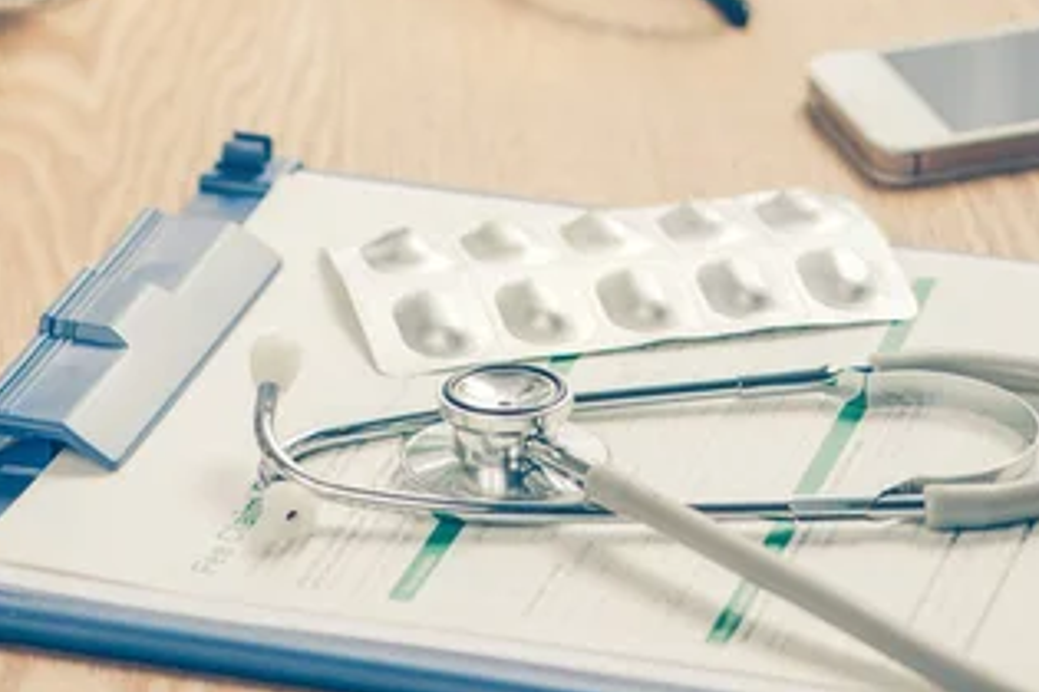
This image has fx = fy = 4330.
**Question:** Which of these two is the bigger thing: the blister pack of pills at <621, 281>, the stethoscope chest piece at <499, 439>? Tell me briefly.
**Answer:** the blister pack of pills

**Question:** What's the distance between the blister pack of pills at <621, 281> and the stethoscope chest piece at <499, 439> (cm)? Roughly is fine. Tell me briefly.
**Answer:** Somewhere around 8 cm.

